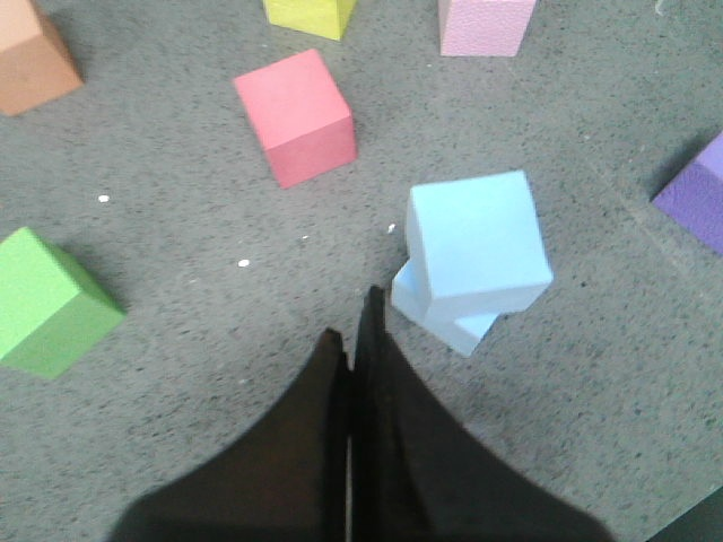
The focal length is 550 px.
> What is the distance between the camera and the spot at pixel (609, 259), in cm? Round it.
Roughly 38 cm from the viewpoint.
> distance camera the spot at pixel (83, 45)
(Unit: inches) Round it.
18 in or so.
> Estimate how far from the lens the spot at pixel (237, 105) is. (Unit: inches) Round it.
The depth is 17 in.
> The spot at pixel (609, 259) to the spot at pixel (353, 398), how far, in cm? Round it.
Somewhere around 31 cm.
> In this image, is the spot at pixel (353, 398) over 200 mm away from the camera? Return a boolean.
false
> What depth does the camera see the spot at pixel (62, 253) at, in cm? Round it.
Looks like 37 cm.
